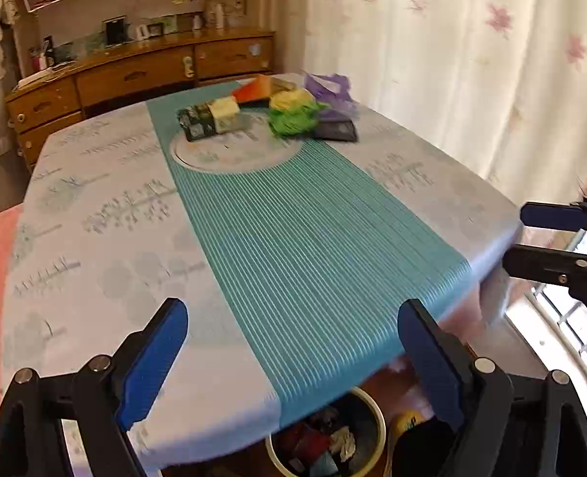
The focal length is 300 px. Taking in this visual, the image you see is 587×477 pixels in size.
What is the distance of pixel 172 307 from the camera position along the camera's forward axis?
0.339 feet

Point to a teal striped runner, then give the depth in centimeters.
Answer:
[305, 235], 27.7 centimeters

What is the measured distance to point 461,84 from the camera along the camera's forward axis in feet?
1.388

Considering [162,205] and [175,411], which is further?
[162,205]

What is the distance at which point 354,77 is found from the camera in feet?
2.208

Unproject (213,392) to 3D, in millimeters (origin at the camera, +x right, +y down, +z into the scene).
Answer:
(-51, 100, 172)

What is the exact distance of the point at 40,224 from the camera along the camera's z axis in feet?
0.873

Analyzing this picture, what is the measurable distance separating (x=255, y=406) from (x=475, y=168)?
514mm

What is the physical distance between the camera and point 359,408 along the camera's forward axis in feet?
1.993

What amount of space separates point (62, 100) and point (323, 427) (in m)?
1.287

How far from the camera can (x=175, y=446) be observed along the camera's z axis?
148mm

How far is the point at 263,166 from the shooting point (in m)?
0.353

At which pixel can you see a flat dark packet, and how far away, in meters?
(337, 132), 0.409 meters

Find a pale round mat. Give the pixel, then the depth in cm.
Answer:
(232, 150), 37.8 cm

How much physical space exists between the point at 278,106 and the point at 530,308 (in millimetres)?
734

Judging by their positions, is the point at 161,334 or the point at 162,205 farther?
the point at 162,205

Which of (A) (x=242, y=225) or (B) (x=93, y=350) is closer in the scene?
(B) (x=93, y=350)

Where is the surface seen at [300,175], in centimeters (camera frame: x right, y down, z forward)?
(0.8, -7.2, 34.4)

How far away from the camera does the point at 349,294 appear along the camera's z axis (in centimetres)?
23.3

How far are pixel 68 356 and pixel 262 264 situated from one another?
18.0 centimetres
